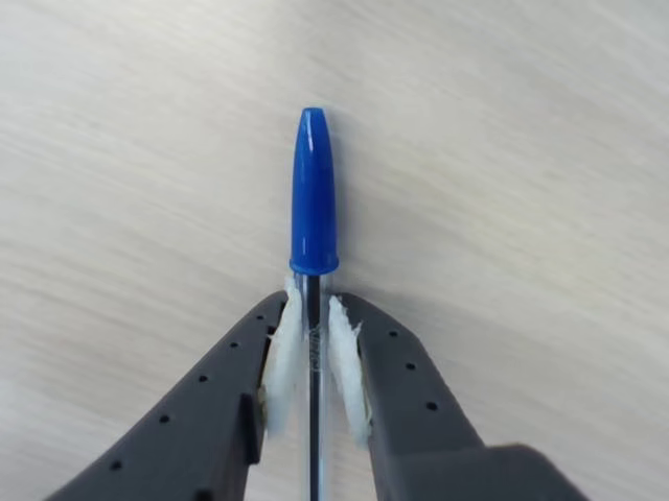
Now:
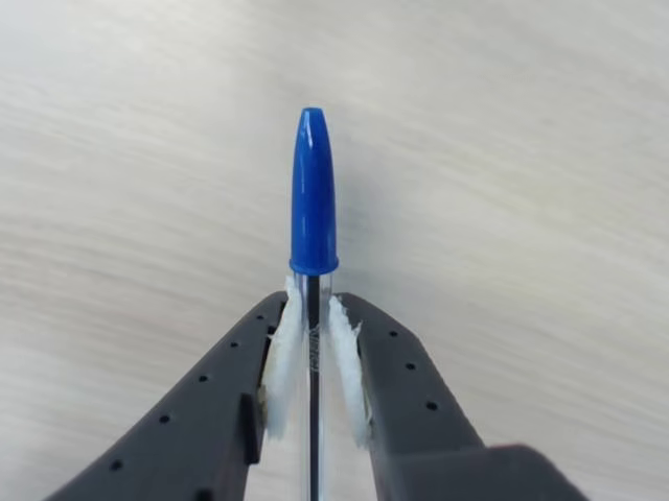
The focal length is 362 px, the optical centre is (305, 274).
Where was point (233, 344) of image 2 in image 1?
on the gripper
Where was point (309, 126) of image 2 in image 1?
moved
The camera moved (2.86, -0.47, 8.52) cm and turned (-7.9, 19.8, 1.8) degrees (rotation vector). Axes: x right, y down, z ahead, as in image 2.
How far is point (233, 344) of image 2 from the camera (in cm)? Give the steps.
Match in image 1: it moves with the camera, so can't triangulate
Depth ≈ 8.7 cm
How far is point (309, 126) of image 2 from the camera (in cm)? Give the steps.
Match in image 1: it moved, so can't triangulate
Depth ≈ 9.4 cm
